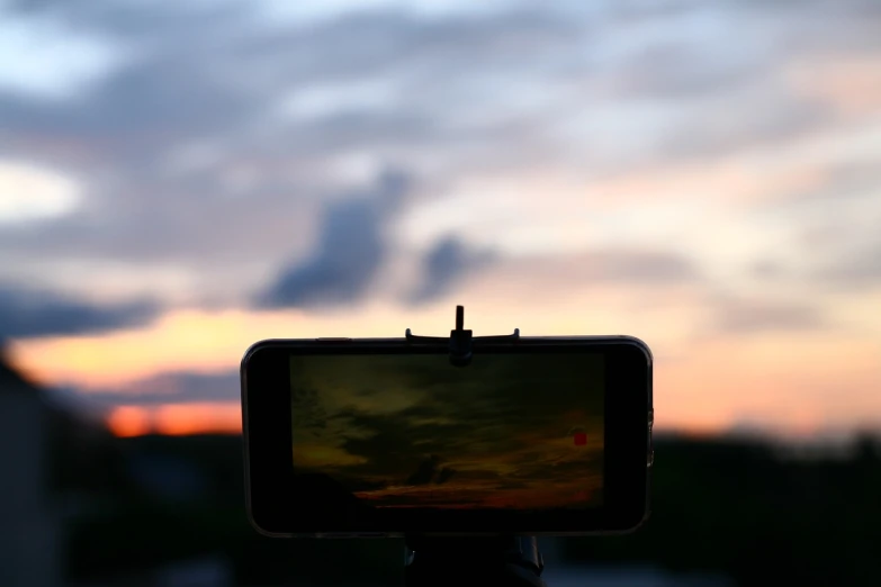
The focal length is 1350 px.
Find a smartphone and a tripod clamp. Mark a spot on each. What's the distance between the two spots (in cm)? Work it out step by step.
Smartphone: at (447, 438), depth ≈ 49.2 cm
Tripod clamp: at (469, 549), depth ≈ 51.3 cm
Gap across the image ≈ 4.5 cm
Depth gap = 51.3 - 49.2 = 2.1 cm
Total distance = sqrt(gap across the image^2 + depth gap^2) = sqrt(4.5^2 + 2.1^2) = 5.0 cm
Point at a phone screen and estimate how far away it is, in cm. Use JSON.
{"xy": [452, 429], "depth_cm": 49.3}
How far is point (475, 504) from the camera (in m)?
0.50
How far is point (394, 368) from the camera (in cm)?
49.5
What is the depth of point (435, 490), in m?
0.50
